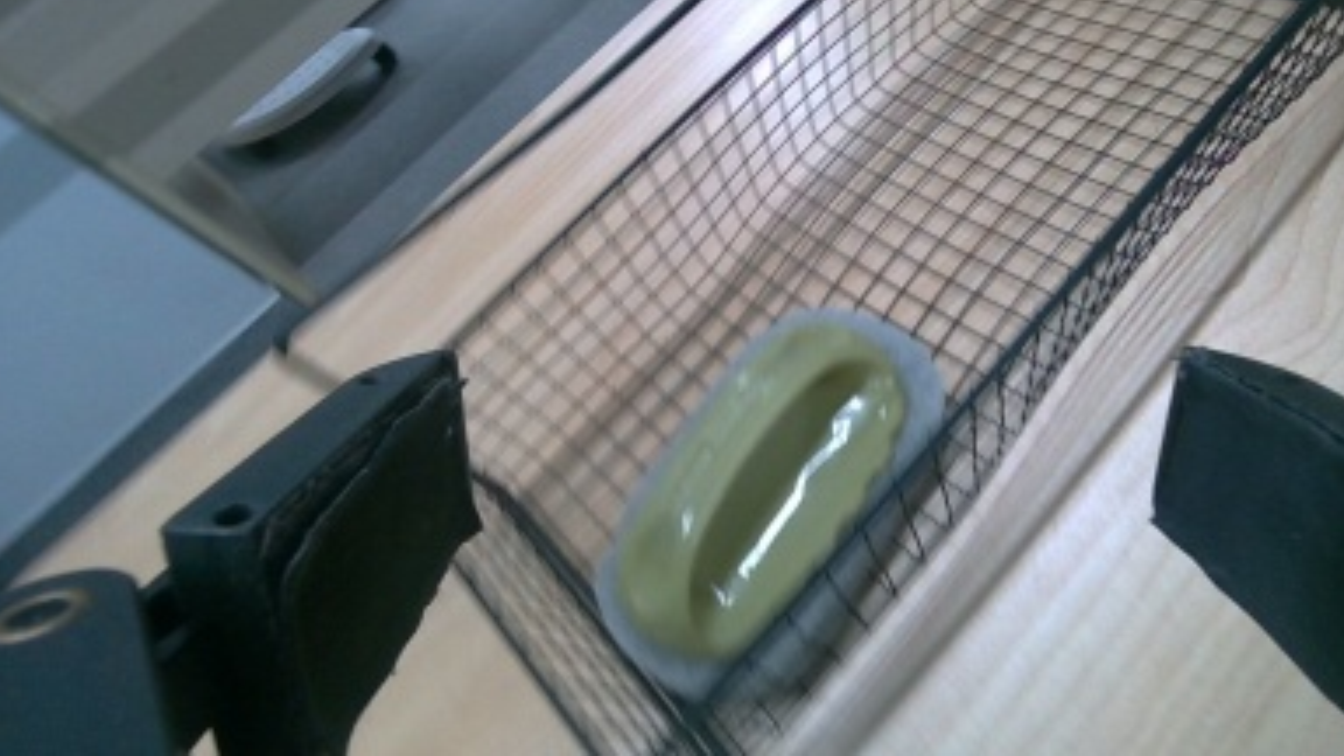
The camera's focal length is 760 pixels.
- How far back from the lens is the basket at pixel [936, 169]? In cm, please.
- 31.5 cm
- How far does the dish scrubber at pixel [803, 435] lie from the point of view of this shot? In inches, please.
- 9.1 in
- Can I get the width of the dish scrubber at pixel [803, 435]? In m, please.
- 0.057 m
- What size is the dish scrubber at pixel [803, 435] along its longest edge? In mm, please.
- 136 mm
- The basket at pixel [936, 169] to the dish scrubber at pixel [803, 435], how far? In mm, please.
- 144 mm
